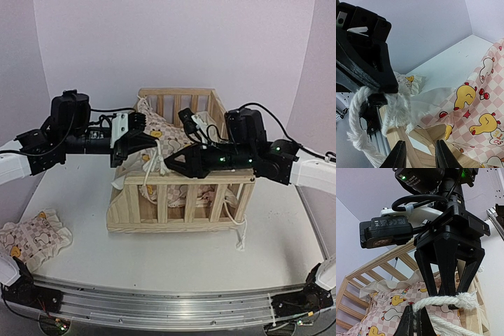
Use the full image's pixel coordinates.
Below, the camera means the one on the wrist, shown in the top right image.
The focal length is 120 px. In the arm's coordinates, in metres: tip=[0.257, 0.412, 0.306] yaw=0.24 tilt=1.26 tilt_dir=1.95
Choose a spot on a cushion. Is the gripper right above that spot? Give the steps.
Cushion: at (494, 105)
Spot straight below the gripper: (459, 165)
Error right in the image ≈ 0.103 m
Error up in the image ≈ 0.078 m
Image right, in the arm's axes = (cos(yaw), sin(yaw)) = (cos(0.24), sin(0.24)) = (0.971, 0.238)
Image up, in the arm's axes = (-sin(yaw), cos(yaw)) = (-0.238, 0.971)
Move = error right × image right + error up × image up = 0.103 × (0.971, 0.238) + 0.078 × (-0.238, 0.971) = (0.081, 0.100) m
New position = tip + move = (0.257, 0.412) + (0.081, 0.100) = (0.338, 0.512) m
Distance to move = √(0.081² + 0.100²) = 0.129 m
Lined up (within 0.02 m)? 0.129 ≥ 0.02, so no
